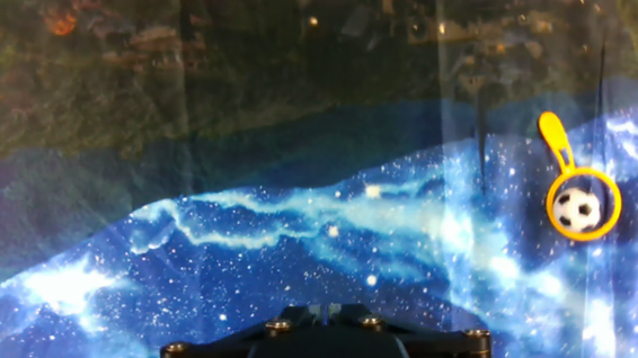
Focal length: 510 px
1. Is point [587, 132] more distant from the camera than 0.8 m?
No
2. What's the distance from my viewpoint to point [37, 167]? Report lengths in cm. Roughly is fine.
About 43 cm.
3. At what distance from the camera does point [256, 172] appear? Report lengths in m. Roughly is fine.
Roughly 0.43 m from the viewpoint.
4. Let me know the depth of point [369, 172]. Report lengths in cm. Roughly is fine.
43 cm or so.
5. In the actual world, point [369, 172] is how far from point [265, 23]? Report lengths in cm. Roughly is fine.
The distance is about 15 cm.
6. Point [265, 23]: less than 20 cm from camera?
No
